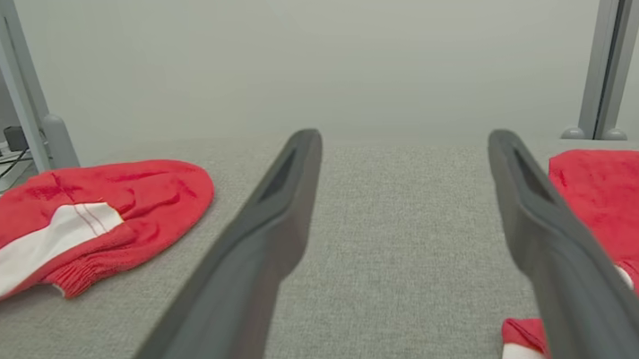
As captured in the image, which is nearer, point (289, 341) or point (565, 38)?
point (289, 341)

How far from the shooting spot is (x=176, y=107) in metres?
0.844

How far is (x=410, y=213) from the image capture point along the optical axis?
13.05 inches

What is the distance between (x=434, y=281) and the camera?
27.2 centimetres

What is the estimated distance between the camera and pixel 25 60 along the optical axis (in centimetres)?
86.9

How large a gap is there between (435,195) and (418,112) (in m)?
0.408

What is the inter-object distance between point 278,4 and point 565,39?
0.458 m

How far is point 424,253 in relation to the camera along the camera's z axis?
29.3 cm

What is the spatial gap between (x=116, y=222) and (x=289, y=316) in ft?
0.463

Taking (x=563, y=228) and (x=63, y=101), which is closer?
(x=563, y=228)

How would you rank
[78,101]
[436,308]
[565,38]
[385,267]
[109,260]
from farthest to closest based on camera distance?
[78,101], [565,38], [109,260], [385,267], [436,308]

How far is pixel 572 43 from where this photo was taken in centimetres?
60.0

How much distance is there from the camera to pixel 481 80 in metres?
0.670

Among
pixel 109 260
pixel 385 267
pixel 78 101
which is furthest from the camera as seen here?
pixel 78 101

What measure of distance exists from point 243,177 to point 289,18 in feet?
1.251

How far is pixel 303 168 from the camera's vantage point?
9.3cm

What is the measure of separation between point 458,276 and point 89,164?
0.879 meters

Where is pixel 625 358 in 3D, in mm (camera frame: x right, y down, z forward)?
(39, 24, 53)

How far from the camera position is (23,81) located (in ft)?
3.017

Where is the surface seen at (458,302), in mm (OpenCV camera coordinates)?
(81, 72, 256)

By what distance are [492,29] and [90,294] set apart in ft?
1.926

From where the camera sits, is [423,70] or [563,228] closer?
[563,228]

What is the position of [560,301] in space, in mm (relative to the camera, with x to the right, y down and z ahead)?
(36, 19, 64)
